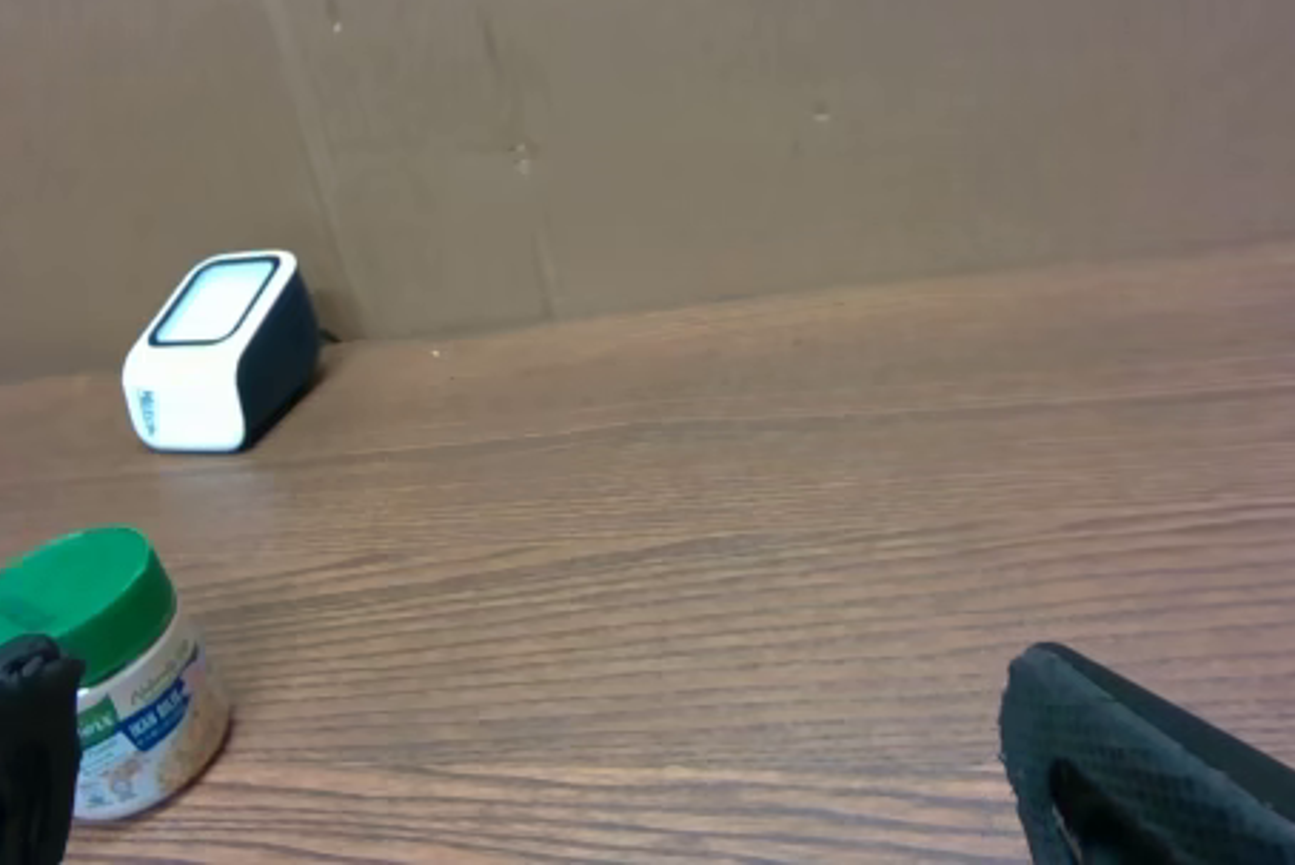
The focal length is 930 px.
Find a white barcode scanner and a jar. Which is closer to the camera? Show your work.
White barcode scanner: at (218, 369), depth ≈ 55.2 cm
Jar: at (86, 592), depth ≈ 31.3 cm
Depths: 31.3 < 55.2
Closer: jar
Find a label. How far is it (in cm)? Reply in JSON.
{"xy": [149, 712], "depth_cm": 31.7}
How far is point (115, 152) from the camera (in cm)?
67.8
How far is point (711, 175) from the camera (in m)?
0.598
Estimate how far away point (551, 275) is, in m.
0.652
